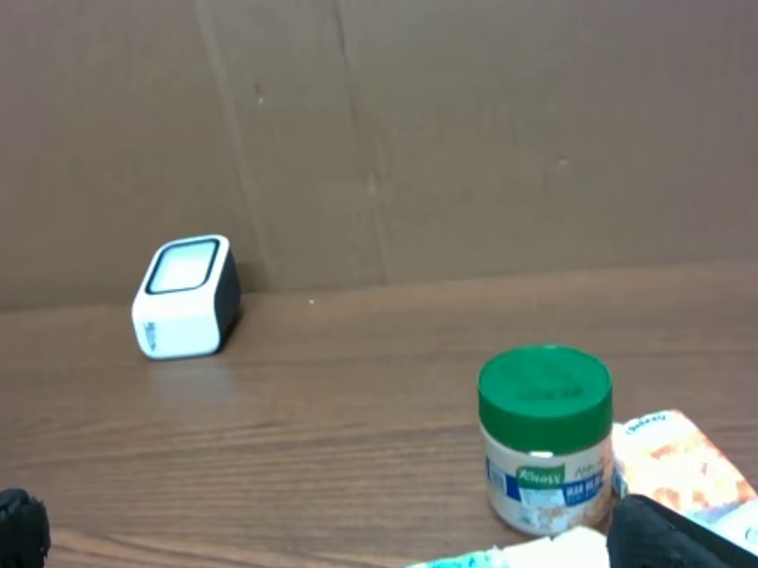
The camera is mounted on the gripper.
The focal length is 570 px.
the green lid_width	61 mm
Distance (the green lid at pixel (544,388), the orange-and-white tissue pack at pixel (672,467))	85 mm
